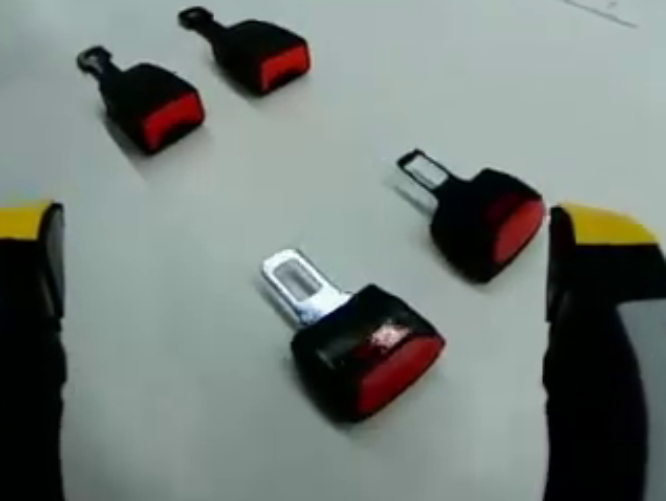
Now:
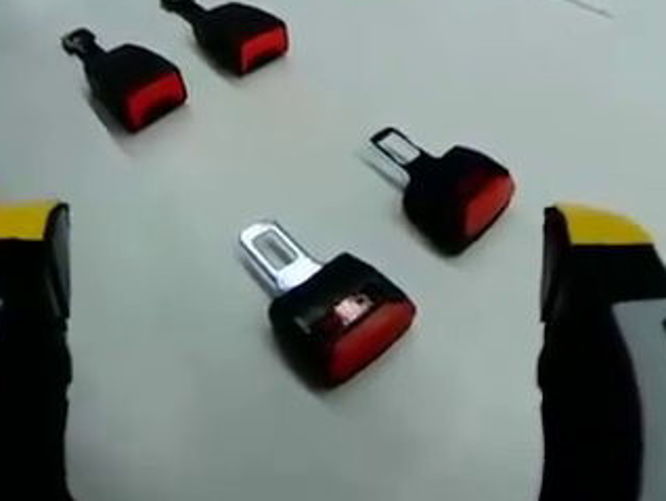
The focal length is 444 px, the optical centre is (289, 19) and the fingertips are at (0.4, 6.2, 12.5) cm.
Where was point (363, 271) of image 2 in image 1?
[391, 304]
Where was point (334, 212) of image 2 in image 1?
[357, 239]
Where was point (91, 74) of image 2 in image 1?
[106, 94]
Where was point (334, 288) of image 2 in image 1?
[360, 321]
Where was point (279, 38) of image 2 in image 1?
[301, 57]
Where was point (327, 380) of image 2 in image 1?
[352, 415]
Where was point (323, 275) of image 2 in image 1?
[349, 308]
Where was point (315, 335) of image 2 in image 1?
[341, 371]
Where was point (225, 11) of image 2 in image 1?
[244, 28]
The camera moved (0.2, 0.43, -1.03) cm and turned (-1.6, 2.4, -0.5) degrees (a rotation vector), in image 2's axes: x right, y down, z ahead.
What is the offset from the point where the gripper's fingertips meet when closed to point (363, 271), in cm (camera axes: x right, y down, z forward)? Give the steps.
Same point in image 1: (391, 304)
Lens distortion: too large to triangulate
Estimated depth: about 16.0 cm
Right of the camera: about 3.0 cm
Down from the camera: about 10.4 cm
From the fingertips = (right, down, depth) - fingertips = (3.0, 10.4, 16.0) - (0.4, 6.2, 12.5) = (2.6, 4.2, 3.5) cm
Between the fingers? no
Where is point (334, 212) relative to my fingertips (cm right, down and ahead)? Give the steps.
Same point in image 1: (357, 239)
Lens distortion: too large to triangulate
Estimated depth: about 22.2 cm
Right of the camera: about 2.4 cm
Down from the camera: about 10.4 cm
From the fingertips = (right, down, depth) - fingertips = (2.4, 10.4, 22.2) - (0.4, 6.2, 12.5) = (2.0, 4.2, 9.7) cm
Between the fingers? no
